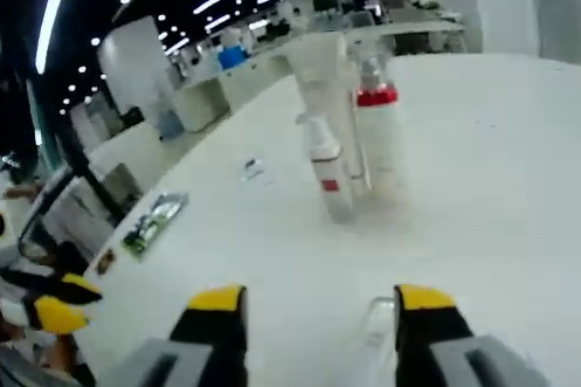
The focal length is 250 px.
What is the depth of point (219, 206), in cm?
35.3
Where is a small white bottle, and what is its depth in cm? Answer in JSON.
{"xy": [324, 149], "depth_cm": 21.3}
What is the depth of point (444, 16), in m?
3.312
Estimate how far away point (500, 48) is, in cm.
164.9
